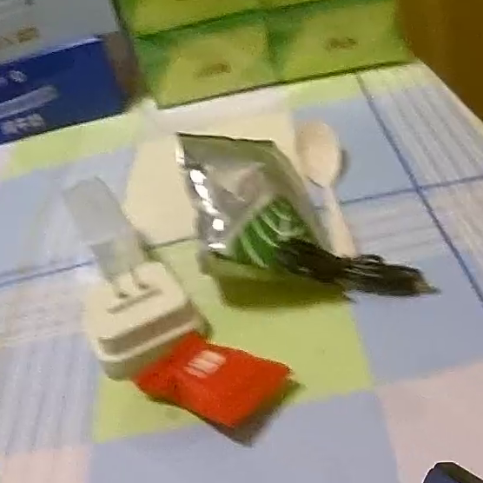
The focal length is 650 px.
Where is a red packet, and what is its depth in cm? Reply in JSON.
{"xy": [214, 380], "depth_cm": 31.8}
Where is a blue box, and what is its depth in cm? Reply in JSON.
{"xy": [21, 97], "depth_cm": 64.9}
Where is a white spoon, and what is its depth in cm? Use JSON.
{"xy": [324, 170], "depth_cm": 47.5}
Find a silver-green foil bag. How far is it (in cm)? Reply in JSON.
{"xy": [244, 210], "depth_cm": 39.1}
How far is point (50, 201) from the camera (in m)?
0.554
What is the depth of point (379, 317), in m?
0.354
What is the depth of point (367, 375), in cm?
32.3
